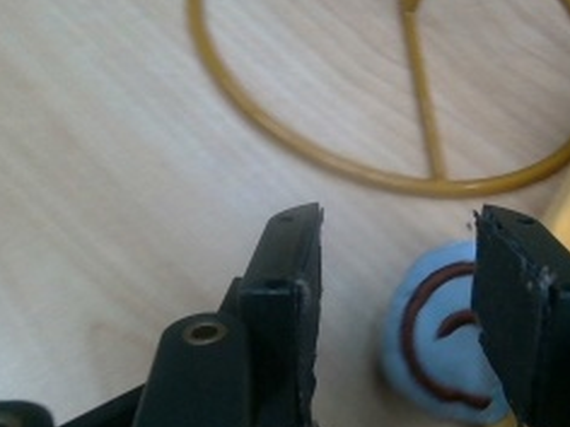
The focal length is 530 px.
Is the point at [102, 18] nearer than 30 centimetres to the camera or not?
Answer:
yes
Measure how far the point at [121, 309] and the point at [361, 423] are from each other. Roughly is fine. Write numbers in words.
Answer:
seven centimetres
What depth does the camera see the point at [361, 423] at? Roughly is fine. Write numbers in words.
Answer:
thirteen centimetres
